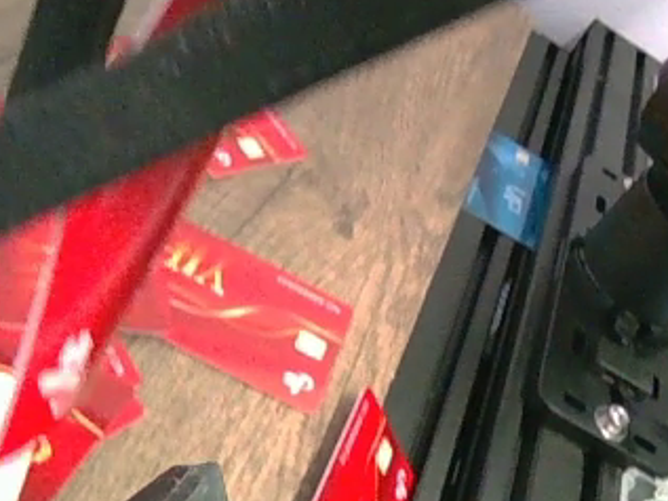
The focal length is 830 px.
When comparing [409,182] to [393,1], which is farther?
[409,182]

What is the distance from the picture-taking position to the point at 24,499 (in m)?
0.24

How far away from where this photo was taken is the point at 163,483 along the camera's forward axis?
0.292ft

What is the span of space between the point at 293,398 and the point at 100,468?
0.223 feet

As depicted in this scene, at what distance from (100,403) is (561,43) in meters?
0.52

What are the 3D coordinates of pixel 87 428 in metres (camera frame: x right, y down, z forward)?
(-0.071, 0.052, 0.255)

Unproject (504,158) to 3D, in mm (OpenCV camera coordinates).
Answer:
(101, -54, 478)

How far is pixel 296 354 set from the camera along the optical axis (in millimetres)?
304

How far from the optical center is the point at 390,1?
0.06m

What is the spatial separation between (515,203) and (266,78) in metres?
0.40

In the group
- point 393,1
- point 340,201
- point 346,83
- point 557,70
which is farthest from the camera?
point 557,70

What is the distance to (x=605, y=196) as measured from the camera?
44.0 centimetres

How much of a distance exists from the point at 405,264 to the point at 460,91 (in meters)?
0.16

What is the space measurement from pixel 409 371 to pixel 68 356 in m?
0.24

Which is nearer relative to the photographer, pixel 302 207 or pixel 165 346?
pixel 165 346

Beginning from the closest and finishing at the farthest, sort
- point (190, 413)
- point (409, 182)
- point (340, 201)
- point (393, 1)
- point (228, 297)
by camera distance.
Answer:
point (393, 1)
point (190, 413)
point (228, 297)
point (340, 201)
point (409, 182)

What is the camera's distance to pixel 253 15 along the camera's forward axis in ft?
0.22

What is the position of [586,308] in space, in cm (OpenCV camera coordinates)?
(11.5, 2.6, 36.6)

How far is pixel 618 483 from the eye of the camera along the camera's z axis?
32.2cm

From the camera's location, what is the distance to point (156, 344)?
286 millimetres

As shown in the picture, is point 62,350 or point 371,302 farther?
point 371,302

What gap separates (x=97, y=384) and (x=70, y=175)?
0.20 meters

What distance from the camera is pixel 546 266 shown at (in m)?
0.40
